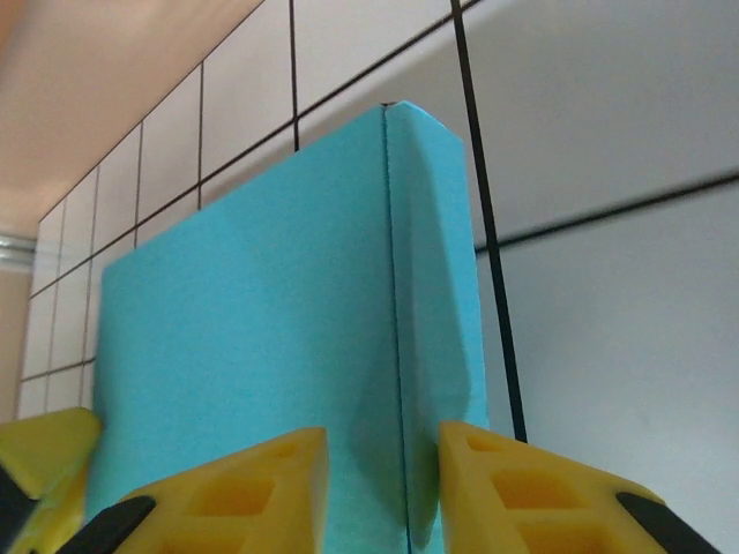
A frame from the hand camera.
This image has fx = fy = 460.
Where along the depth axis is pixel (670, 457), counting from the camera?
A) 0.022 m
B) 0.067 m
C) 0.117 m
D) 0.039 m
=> C) 0.117 m
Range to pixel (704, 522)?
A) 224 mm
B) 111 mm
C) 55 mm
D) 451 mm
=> B) 111 mm
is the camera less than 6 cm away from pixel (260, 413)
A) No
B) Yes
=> A) No
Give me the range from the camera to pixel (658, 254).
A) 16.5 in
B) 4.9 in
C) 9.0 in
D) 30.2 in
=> B) 4.9 in
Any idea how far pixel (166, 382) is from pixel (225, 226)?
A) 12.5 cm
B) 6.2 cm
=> B) 6.2 cm
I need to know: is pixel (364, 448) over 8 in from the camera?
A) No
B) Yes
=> A) No
